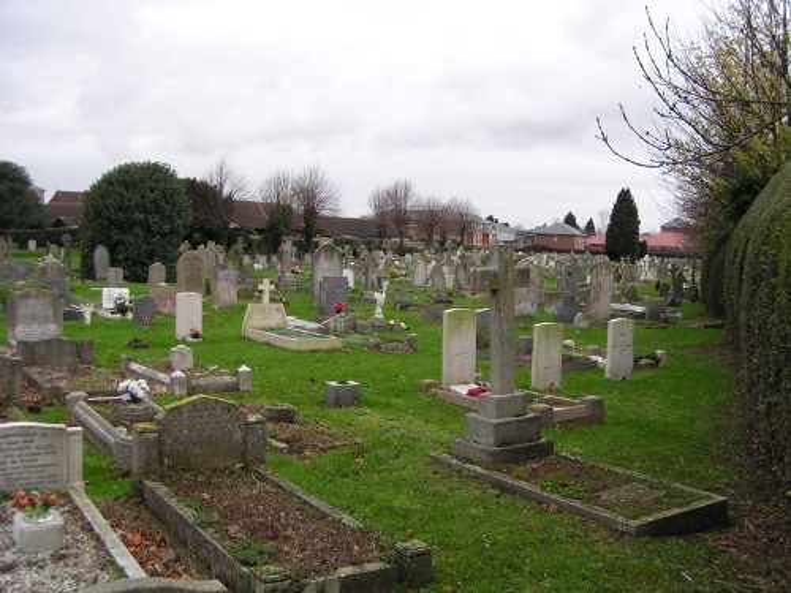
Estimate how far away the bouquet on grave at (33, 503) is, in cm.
650.4
